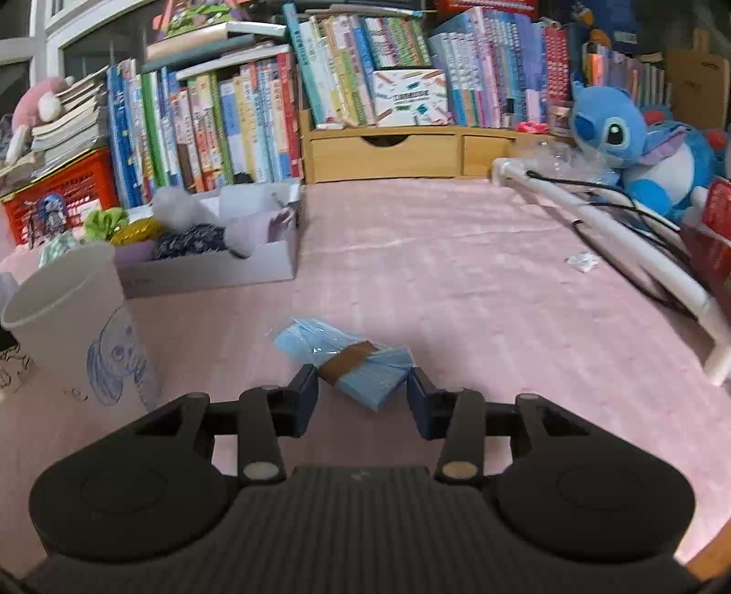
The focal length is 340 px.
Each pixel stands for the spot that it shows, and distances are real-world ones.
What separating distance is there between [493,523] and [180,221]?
0.345 metres

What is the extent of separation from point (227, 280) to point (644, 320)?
341 millimetres

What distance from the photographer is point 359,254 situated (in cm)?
30.6

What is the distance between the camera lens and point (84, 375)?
119 millimetres

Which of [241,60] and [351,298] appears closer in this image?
[351,298]

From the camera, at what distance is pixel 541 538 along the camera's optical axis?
0.118 ft

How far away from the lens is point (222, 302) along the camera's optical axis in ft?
0.830

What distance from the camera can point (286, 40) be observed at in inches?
17.38

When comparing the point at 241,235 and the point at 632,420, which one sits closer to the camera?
the point at 632,420

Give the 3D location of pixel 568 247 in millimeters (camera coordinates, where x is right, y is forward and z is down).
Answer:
(208, 298, -45)

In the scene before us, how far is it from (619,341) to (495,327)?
94 millimetres

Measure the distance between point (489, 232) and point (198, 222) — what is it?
29.9cm

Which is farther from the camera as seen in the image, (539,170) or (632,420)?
(539,170)

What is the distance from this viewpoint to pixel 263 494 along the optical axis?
0.159ft

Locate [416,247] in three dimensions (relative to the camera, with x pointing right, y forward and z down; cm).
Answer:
(5.1, 31.3, -4.1)

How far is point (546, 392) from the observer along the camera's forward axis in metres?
0.161

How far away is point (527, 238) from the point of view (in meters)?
0.317
